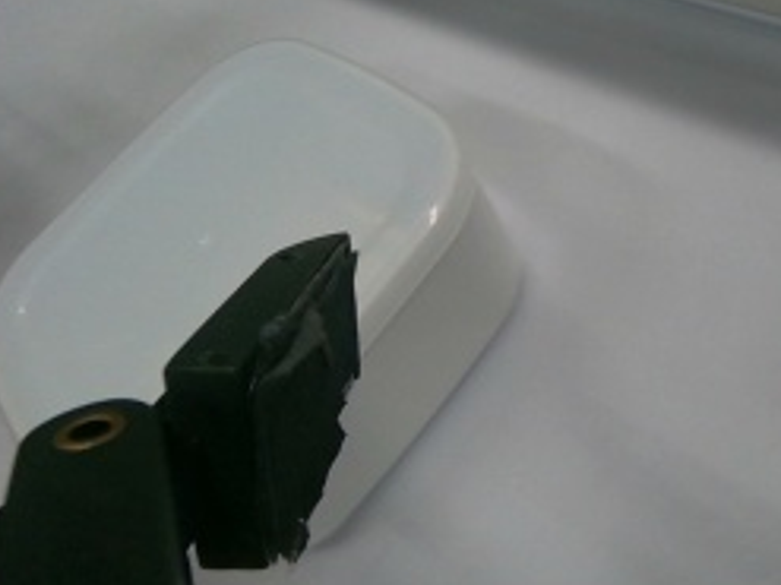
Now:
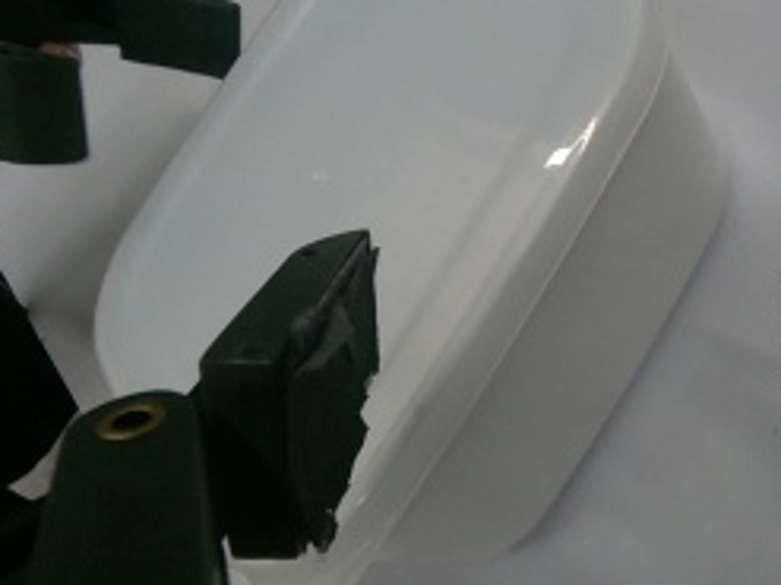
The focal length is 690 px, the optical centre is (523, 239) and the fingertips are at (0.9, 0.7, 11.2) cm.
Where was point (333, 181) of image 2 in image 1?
[218, 246]
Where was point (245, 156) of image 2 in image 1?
[139, 219]
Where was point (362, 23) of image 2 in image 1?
[251, 129]
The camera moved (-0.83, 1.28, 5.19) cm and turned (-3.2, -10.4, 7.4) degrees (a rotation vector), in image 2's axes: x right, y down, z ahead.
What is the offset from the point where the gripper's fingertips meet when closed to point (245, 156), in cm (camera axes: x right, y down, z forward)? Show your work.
In image 1: (139, 219)
Lens distortion: small
Without the rotation = (139, 219) rotated by (3.2, 10.4, -7.4) degrees = (287, 222)
Parallax in y = 222 - 156 = 66 px
Pixels from centre = 222 - 239 = -17 px
Depth = (focal length * move down - pixels from centre * move ahead) / parallax = (690 * 1.28 - (-17) * 5.19) / 66 = (883.2 - (-88.23)) / 66 = 971.43 / 66 = 14.7 cm
Right of the camera = (x - centre x) * depth / focal length = (245 - 523) * 14.7 / 690 = -5.9 cm
Down from the camera = (y - centre y) * depth / focal length = (156 - 239) * 14.7 / 690 = -1.8 cm
From the fingertips = (right, down, depth) - fingertips = (-5.9, -1.8, 14.7) - (0.9, 0.7, 11.2) = (-6.8, -2.5, 3.5) cm
Would closing now pinch that exact spot? no
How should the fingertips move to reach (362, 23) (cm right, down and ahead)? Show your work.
In image 1: (251, 129)
Lens distortion: small
Without the rotation = (251, 129) rotated by (3.2, 10.4, -7.4) degrees = (372, 123)
Parallax in y = 123 - 23 = 100 px
Pixels from centre = 123 - 239 = -116 px
Depth = (focal length * move down - pixels from centre * move ahead) / parallax = (690 * 1.28 - (-116) * 5.19) / 100 = (883.2 - (-602.04)) / 100 = 1485.24 / 100 = 14.9 cm
Right of the camera = (x - centre x) * depth / focal length = (362 - 523) * 14.9 / 690 = -3.5 cm
Down from the camera = (y - centre y) * depth / focal length = (23 - 239) * 14.9 / 690 = -4.7 cm
From the fingertips = (right, down, depth) - fingertips = (-3.5, -4.7, 14.9) - (0.9, 0.7, 11.2) = (-4.4, -5.4, 3.7) cm
Would closing now pinch that exact spot? no
